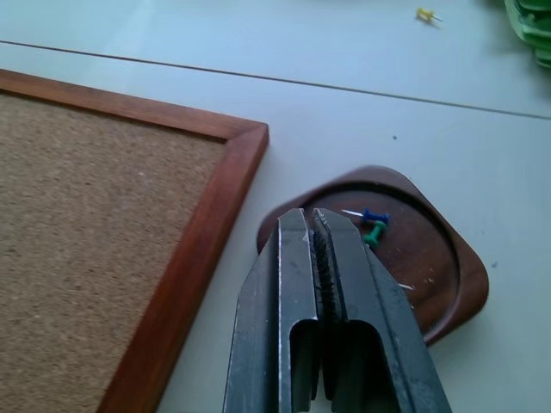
Could you estimate how far the tray at (430, 258) is from the camera (metres)? Tell me briefly. I'd estimate 0.145 metres.
I want the depth gap: how far behind pixel (158, 239) is pixel (70, 49) (metres)? Tell me briefly. It's 0.090 metres deeper.
Is it the case that pixel (440, 260) lies farther from the camera than pixel (499, 27)? Write 1 for yes and 0 for no. 0
What's the camera depth reading for pixel (89, 65) (metres)? Tell me briefly. Close to 0.243 metres.
